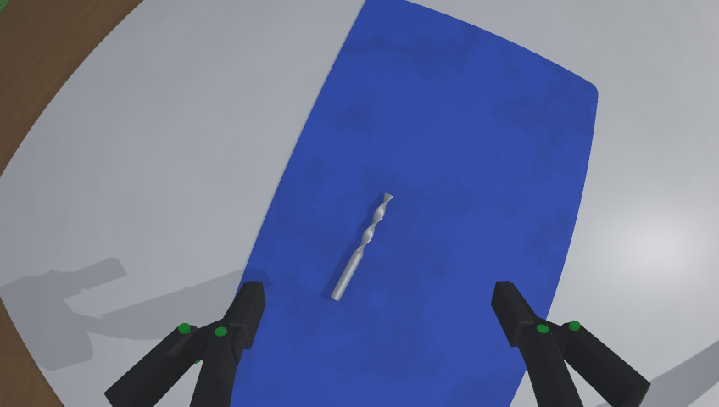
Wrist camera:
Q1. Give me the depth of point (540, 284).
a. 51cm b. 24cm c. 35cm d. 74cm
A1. b.

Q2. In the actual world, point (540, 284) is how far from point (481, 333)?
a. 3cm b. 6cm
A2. b.

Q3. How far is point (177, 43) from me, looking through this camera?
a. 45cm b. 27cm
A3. b.

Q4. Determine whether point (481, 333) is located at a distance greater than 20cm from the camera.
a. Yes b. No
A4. a.

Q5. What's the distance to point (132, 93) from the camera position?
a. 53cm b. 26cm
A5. b.

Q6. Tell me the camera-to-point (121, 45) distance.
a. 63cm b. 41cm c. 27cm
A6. c.

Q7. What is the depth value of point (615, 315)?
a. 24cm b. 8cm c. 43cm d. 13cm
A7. a.

